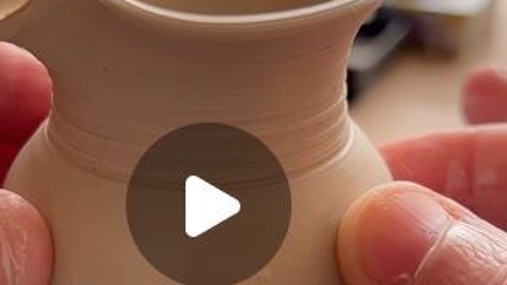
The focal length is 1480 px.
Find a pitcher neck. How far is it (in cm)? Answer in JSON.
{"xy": [214, 95], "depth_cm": 19.7}
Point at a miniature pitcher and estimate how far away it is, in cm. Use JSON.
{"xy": [191, 174], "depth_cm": 20.1}
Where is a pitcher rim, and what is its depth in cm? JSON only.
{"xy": [193, 22], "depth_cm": 18.8}
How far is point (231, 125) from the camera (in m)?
0.199
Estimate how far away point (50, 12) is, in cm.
19.4
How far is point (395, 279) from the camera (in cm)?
20.2
